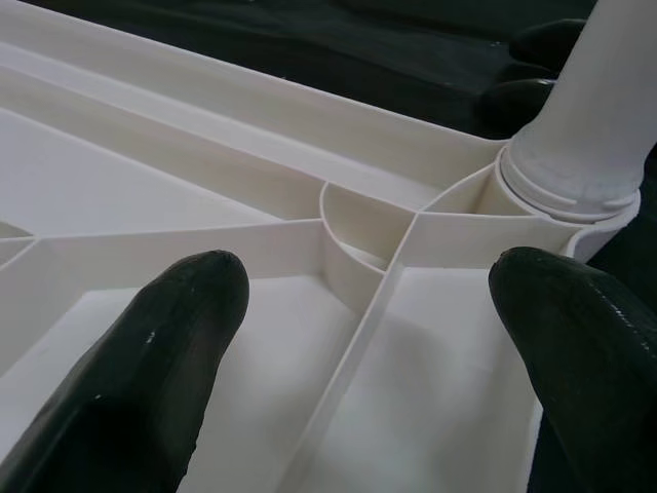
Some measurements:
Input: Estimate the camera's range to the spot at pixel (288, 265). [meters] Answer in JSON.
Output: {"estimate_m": 0.170}
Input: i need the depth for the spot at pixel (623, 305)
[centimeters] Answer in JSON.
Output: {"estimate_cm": 6.7}
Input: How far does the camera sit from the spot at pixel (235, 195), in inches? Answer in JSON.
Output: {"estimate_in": 7.9}
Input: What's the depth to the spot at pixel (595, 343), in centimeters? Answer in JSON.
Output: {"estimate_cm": 6.6}
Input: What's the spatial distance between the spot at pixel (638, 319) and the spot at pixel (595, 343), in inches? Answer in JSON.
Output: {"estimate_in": 0.3}
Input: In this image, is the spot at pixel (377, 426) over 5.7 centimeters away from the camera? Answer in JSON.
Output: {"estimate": true}
